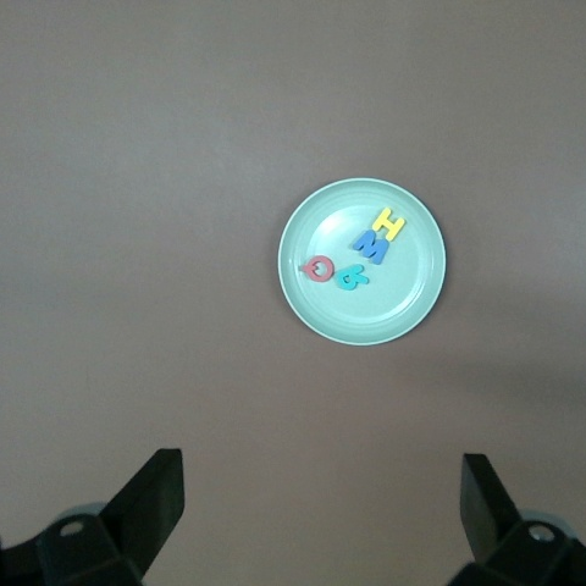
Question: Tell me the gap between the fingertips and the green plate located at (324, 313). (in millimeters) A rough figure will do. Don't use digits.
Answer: four hundred thirty-two millimetres

